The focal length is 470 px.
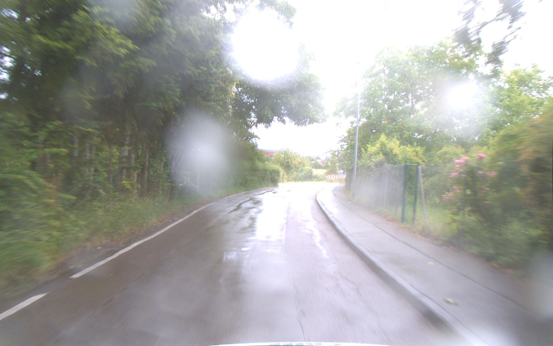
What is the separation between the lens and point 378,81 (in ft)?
85.8

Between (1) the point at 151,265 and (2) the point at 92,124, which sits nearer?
(1) the point at 151,265

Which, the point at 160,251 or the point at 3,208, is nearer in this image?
the point at 3,208

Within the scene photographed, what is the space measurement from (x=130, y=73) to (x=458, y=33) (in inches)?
206

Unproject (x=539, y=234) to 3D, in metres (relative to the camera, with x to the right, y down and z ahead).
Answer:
(3.39, 0.81, 6.10)

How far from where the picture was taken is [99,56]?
719 cm

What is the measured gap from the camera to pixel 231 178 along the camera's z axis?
26.1 meters

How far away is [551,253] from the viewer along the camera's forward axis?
589 centimetres

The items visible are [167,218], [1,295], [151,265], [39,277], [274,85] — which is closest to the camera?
[1,295]

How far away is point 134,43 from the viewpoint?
7.98m

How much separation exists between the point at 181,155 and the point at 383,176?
8.45 metres

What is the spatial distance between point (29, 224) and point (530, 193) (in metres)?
6.87

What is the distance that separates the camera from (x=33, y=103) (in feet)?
23.9

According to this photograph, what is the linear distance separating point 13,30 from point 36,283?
3.34 meters

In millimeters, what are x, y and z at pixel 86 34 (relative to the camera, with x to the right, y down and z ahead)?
(-2728, -1810, 6520)

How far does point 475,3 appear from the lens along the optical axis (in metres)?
2.97

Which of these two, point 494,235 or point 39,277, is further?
point 494,235

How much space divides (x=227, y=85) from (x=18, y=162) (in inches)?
288

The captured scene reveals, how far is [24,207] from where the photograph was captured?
6.57 meters

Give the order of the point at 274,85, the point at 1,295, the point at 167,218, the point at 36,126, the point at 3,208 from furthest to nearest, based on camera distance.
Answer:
1. the point at 274,85
2. the point at 167,218
3. the point at 36,126
4. the point at 3,208
5. the point at 1,295

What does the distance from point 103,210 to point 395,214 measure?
7.95 metres

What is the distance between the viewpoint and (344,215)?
14.6 meters

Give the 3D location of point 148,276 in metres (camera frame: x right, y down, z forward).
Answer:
(-1.89, 1.44, 6.61)
